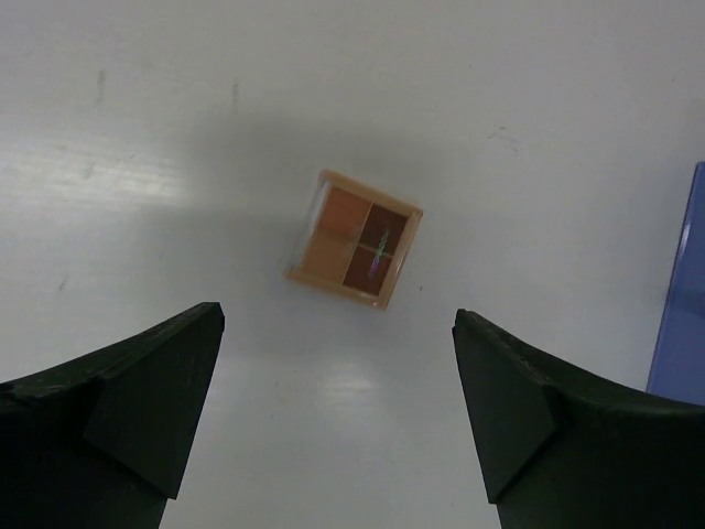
> Where along the depth axis is the spot at column 250, row 406, counting from the camera? Use a full sentence.
The spot at column 250, row 406 sits 263 mm from the camera.
> whats closer to the camera the spot at column 649, row 57 or the spot at column 224, row 122
Use a full sentence.
Between the spot at column 649, row 57 and the spot at column 224, row 122, the one that comes first in depth is the spot at column 224, row 122.
> How much distance lies between the spot at column 224, row 122 and the spot at column 61, row 313, point to point? Use a full sentence.
The spot at column 224, row 122 and the spot at column 61, row 313 sit about 130 mm from each other.
> Estimate, in the real 3D scene, the distance from the spot at column 250, row 406 to the spot at column 261, row 308. Use a full sentence.
Taking depth into account, the spot at column 250, row 406 and the spot at column 261, row 308 are 62 mm apart.
> If I'm looking through this camera, how far away is the spot at column 61, row 313? Use a full sentence.
In camera coordinates, the spot at column 61, row 313 has a depth of 220 mm.
> How far is the spot at column 263, row 83 from me, looking through this camera? Use a full sentence.
The camera sees the spot at column 263, row 83 at a depth of 229 mm.
> Estimate the distance from the camera to the spot at column 384, row 22. Use a full sentence.
The z-distance from the camera to the spot at column 384, row 22 is 243 mm.
